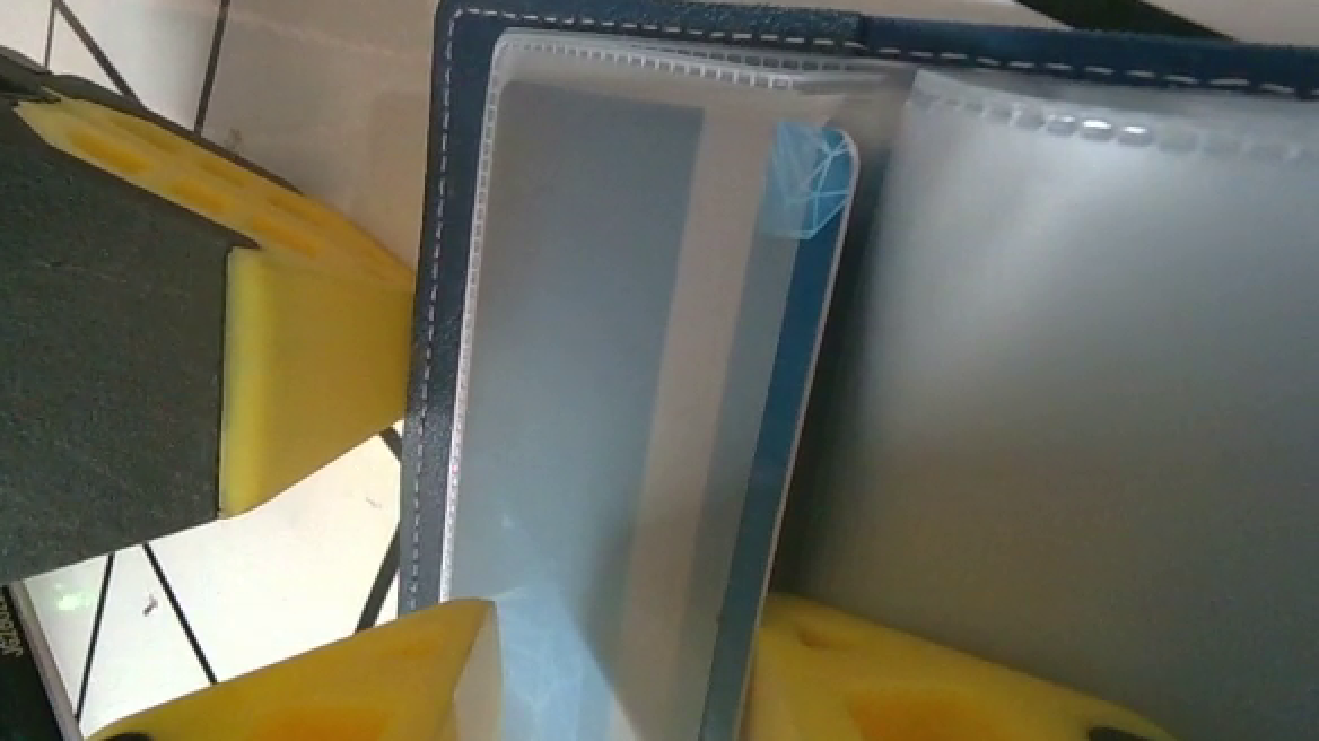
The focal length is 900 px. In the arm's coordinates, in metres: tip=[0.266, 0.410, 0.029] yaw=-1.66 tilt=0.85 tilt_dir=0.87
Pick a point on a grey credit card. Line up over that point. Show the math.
Grey credit card: at (597, 371)
Where the gripper would land: (631, 634)
Offset right in the image: about -0.003 m
Offset up in the image: about 0.028 m
Image right, in the arm's axes = (cos(yaw), sin(yaw)) = (cos(-1.66), sin(-1.66)) = (-0.089, -0.996)
Image up, in the arm's axes = (-sin(yaw), cos(yaw)) = (0.996, -0.089)
Move = offset right * image right + offset up * image up = -0.003 * (-0.089, -0.996) + 0.028 * (0.996, -0.089) = (0.028, 0.000) m
Goal = tip + move = (0.266, 0.410) + (0.028, 0.000) = (0.294, 0.410) m
Length of the move = sqrt(0.028^2 + 0.000^2) = 0.028 m
Lined up before the move (within 0.02 m)? 0.028 >= 0.02, so no
